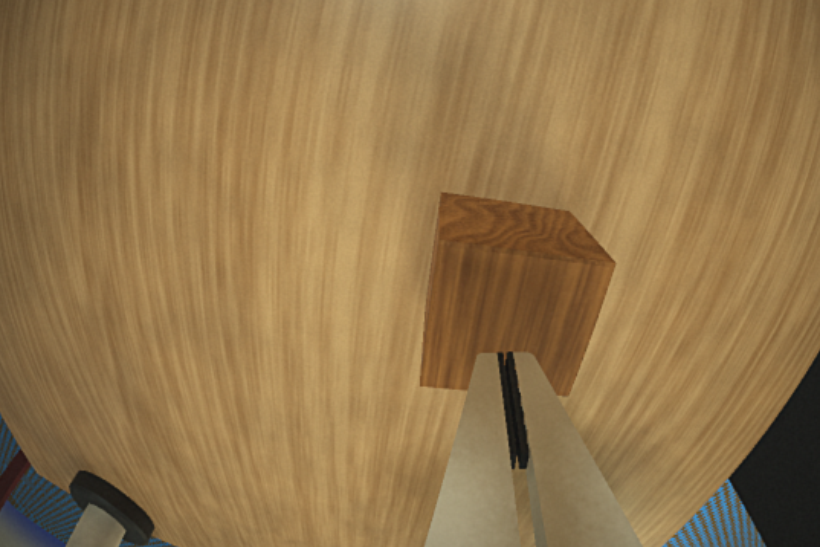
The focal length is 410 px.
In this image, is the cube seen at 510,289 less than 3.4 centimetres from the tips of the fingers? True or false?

True.

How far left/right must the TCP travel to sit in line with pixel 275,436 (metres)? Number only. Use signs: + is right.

-0.107

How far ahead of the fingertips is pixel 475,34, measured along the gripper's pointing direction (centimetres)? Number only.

5.5

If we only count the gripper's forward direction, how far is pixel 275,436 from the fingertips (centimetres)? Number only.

5.2

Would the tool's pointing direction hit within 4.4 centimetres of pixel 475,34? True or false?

False.

